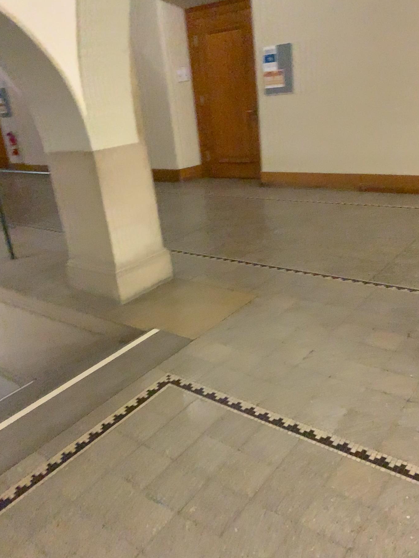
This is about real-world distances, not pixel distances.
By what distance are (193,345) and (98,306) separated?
3.65ft

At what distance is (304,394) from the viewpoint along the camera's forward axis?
2487 millimetres

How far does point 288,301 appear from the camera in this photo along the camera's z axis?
11.4 ft

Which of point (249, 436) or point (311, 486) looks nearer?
point (311, 486)

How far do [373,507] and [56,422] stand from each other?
1531 mm

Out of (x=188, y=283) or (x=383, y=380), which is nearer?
(x=383, y=380)

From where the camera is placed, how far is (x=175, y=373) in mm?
2793

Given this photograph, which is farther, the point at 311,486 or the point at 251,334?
the point at 251,334

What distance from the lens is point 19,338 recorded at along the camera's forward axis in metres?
4.66

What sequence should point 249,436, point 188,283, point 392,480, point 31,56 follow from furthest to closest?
point 188,283, point 31,56, point 249,436, point 392,480

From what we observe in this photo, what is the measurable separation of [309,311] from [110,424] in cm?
155

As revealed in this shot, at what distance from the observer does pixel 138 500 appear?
77.2 inches

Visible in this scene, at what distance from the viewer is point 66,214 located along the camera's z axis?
3.83 m

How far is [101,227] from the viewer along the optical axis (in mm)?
3612

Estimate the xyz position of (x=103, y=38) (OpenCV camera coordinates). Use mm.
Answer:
(-698, -1580, 3211)

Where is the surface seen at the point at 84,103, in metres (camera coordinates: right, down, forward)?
(-0.83, -1.18, 3.27)

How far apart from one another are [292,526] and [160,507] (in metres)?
0.51

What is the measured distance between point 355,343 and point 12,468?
192 centimetres

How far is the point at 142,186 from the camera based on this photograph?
12.5 feet

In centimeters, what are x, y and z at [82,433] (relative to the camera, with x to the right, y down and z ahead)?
(-62, 75, 238)

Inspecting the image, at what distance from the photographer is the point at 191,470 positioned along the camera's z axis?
2.08 m

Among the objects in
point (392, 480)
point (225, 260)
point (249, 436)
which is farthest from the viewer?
point (225, 260)

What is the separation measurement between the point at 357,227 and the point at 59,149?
2.96m
